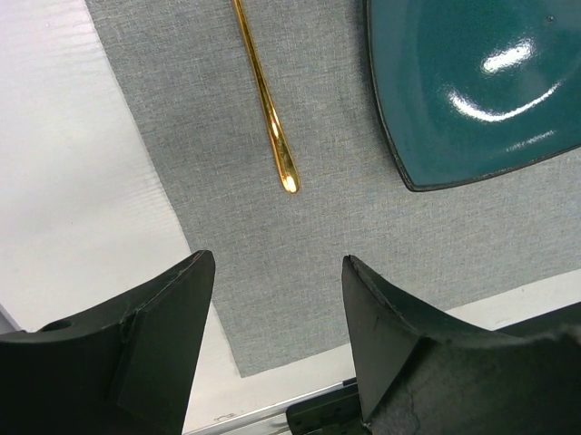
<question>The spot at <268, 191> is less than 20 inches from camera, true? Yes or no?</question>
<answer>yes</answer>
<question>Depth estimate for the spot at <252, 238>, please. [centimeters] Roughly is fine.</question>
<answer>25 centimeters</answer>
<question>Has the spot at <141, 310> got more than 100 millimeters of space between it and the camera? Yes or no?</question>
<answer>no</answer>
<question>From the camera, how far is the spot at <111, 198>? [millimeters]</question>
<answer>218 millimeters</answer>
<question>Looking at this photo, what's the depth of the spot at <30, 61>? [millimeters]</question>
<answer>178 millimeters</answer>
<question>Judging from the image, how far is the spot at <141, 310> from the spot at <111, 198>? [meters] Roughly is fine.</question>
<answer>0.16 meters</answer>
